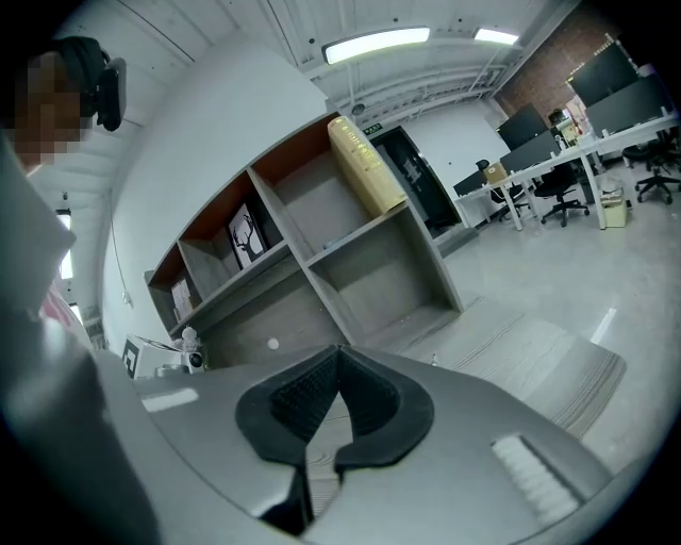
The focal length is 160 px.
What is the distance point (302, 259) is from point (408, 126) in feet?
12.82

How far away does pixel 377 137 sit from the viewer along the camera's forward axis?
107.87 inches

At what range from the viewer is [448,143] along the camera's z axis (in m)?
2.45

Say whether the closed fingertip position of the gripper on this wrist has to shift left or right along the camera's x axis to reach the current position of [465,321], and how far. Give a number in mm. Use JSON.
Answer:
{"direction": "right", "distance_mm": 268}

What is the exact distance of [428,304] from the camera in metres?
0.42

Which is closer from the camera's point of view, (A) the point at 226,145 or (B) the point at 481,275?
(A) the point at 226,145

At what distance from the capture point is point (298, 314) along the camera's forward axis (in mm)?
490

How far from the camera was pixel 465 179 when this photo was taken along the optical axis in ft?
6.87

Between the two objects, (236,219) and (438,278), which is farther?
(236,219)

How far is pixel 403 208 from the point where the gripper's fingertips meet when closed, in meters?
0.29

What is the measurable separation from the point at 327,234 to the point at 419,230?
0.24 meters

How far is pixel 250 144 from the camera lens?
445mm

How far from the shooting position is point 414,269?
438 mm

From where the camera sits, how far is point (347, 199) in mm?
436

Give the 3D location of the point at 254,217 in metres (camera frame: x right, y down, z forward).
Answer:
(-0.233, -0.131, 0.399)

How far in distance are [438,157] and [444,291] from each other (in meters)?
3.58

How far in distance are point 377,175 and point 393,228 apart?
0.18 m

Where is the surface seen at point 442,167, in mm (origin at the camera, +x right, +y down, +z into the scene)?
(2010, -1941, 2589)

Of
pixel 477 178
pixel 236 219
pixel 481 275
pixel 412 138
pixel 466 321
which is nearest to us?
pixel 466 321

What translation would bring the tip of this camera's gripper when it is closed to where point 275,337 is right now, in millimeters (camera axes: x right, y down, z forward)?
(-220, 199, 404)

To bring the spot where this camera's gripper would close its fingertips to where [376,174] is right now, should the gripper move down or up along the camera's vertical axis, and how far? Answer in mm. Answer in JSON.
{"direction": "up", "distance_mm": 225}

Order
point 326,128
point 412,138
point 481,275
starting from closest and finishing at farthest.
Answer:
1. point 326,128
2. point 481,275
3. point 412,138

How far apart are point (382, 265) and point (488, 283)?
159.1cm

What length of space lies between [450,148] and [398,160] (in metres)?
1.14

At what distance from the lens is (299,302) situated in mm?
484

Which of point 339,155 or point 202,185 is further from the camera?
point 202,185

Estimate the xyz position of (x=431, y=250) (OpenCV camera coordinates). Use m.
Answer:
(0.192, -0.032, 0.313)
